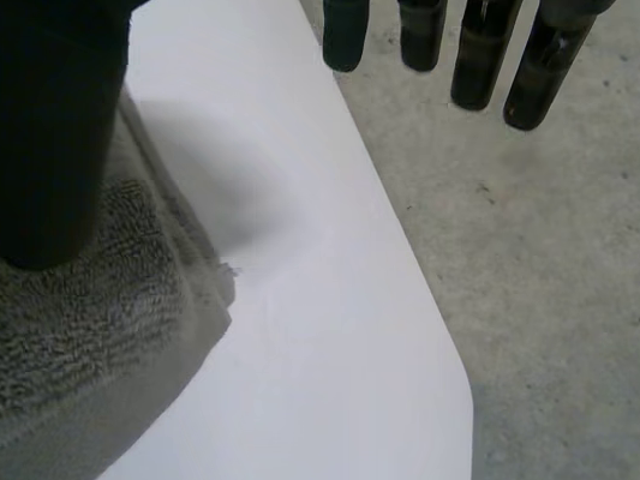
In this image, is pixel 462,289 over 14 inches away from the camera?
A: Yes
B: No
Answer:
A
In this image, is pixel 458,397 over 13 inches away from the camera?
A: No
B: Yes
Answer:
B
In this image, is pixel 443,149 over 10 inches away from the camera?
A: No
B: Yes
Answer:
B
